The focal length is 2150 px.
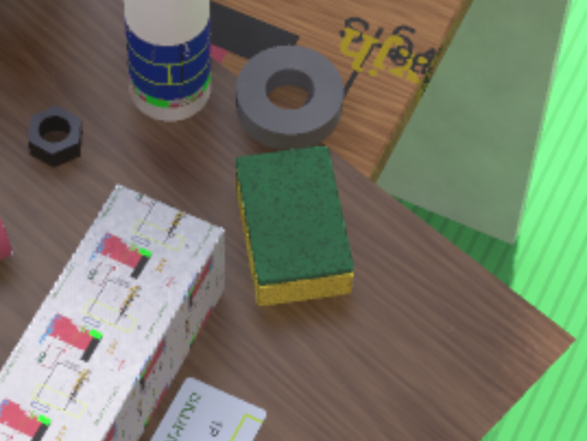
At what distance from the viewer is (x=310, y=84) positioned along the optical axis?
4.574ft

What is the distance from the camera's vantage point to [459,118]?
2.105 m

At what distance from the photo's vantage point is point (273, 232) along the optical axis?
131.4 centimetres

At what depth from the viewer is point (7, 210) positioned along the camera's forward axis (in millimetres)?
1354

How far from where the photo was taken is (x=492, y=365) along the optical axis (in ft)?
4.286

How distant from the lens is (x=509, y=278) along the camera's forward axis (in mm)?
2226
